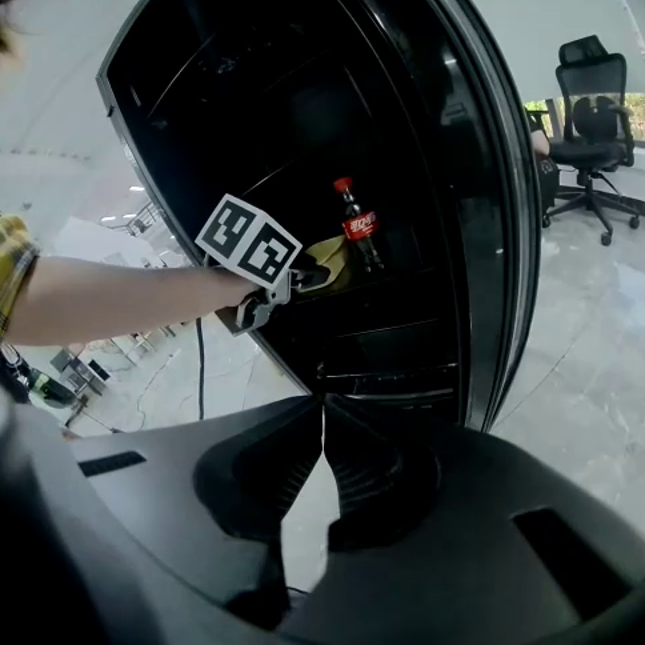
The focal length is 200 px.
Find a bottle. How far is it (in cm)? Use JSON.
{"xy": [359, 225], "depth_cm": 28.2}
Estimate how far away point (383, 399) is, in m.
0.470
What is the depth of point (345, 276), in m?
0.353
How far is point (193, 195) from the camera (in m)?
0.264
